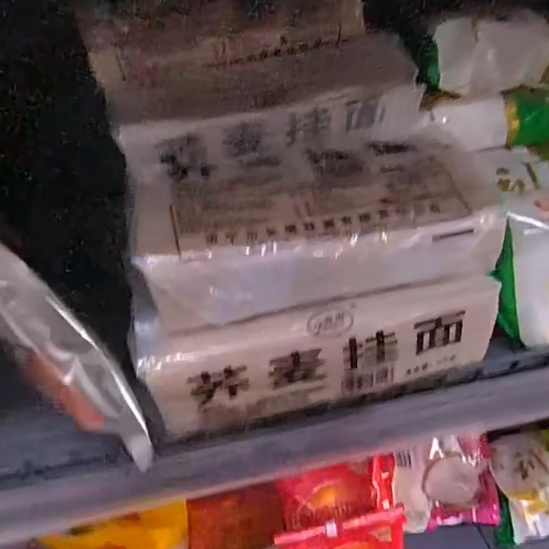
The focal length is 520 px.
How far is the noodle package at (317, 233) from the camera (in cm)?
35.3
